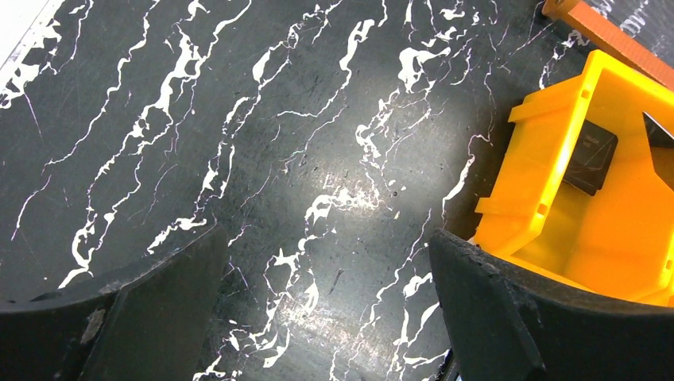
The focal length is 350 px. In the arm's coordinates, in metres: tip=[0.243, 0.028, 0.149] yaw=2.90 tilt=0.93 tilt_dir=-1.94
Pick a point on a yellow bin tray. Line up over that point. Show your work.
Yellow bin tray: pixel (593, 241)
Spot straight below the gripper: (298, 222)
Error right in the picture ≈ 0.259 m
Error up in the picture ≈ -0.018 m
Picture right, in the arm's axes = (cos(yaw), sin(yaw)) = (cos(2.90), sin(2.90)) = (-0.971, 0.239)
Picture up, in the arm's axes = (-sin(yaw), cos(yaw)) = (-0.239, -0.971)
Move = error right × picture right + error up × picture up = 0.259 × (-0.971, 0.239) + (-0.018) × (-0.239, -0.971) = (-0.247, 0.079) m
Target = tip + move = (0.243, 0.028) + (-0.247, 0.079) = (-0.004, 0.107) m
Distance to move = √((-0.247)² + 0.079²) = 0.259 m
Lined up to begin with (within 0.02 m)? 0.259 ≥ 0.02, so no
